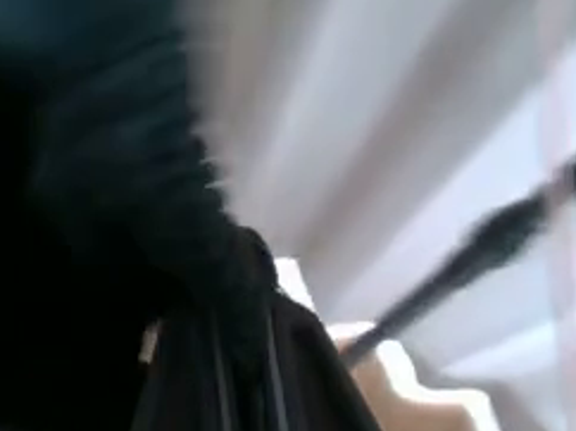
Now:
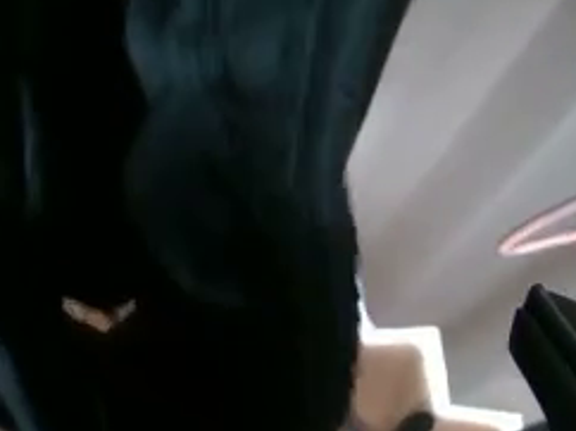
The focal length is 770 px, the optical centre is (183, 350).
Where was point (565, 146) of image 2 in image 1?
[338, 58]
